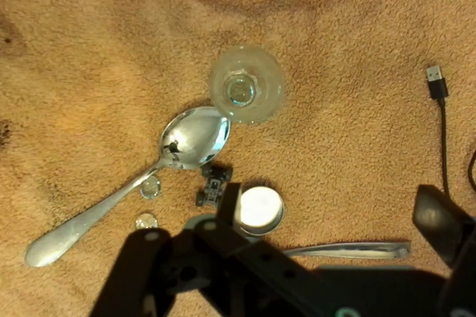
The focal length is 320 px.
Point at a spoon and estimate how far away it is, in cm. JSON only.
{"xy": [193, 139], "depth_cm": 24.6}
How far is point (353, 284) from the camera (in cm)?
8.8
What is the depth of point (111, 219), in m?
0.27
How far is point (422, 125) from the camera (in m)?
0.31
